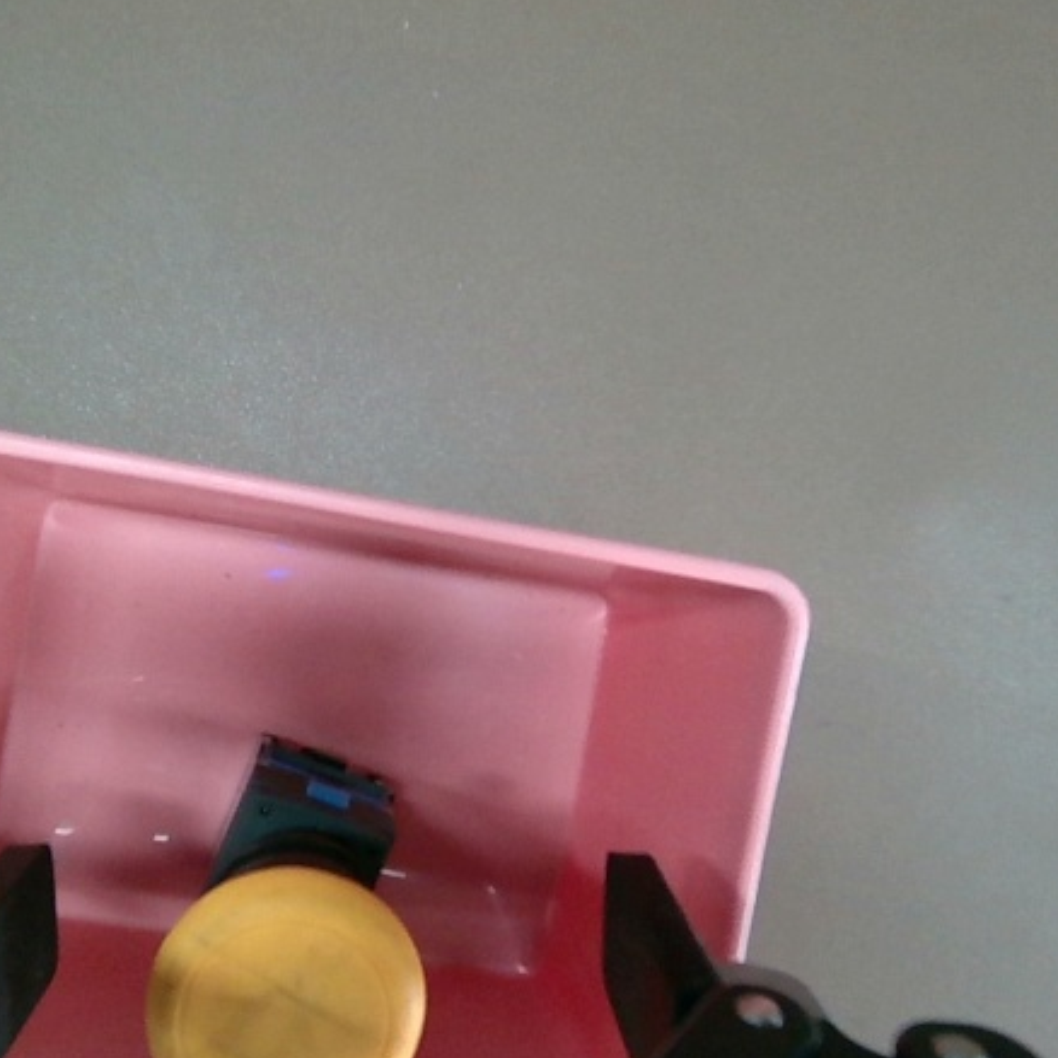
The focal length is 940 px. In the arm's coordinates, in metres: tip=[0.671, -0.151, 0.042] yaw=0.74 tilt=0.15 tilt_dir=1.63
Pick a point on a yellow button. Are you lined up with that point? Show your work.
Yellow button: pixel (286, 993)
Spot straight below the gripper: (338, 875)
Gap right in the picture: about -0.008 m
Gap up in the picture: about -0.003 m
Picture right, in the arm's axes = (cos(yaw), sin(yaw)) = (cos(0.74), sin(0.74)) = (0.738, 0.674)
Picture up, in the arm's axes = (-sin(yaw), cos(yaw)) = (-0.674, 0.738)
Move = gap right * picture right + gap up * picture up = -0.008 * (0.738, 0.674) + (-0.003) * (-0.674, 0.738) = (-0.004, -0.008) m
New position = tip + move = (0.671, -0.151) + (-0.004, -0.008) = (0.667, -0.159) m
Length of the move = sqrt((-0.004)^2 + (-0.008)^2) = 0.009 m
Lined up (within 0.02 m)? 0.009 < 0.02, so yes
